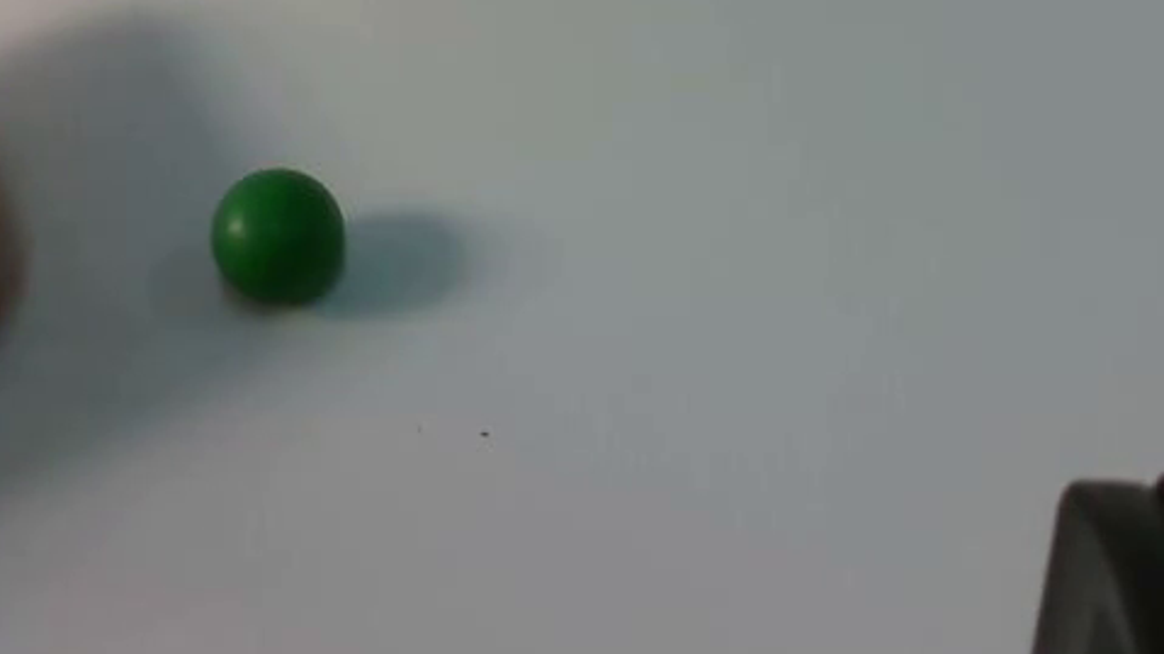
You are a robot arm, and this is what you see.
The ball has a width of 1.7 inches.
The picture puts the ball at a depth of 18.7 inches.
